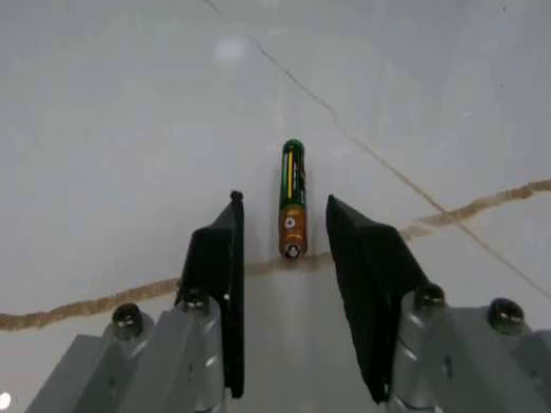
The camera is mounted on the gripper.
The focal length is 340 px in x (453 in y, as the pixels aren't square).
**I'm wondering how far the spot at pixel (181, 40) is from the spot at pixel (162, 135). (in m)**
0.072 meters

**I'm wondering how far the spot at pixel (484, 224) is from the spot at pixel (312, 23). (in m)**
0.139 meters

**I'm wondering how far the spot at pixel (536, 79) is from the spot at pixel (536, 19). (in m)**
0.065 meters

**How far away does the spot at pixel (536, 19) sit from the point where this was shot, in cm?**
23.4 centimeters

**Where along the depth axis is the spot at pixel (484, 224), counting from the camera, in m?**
0.137 meters

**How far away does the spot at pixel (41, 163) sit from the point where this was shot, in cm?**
14.3 centimeters

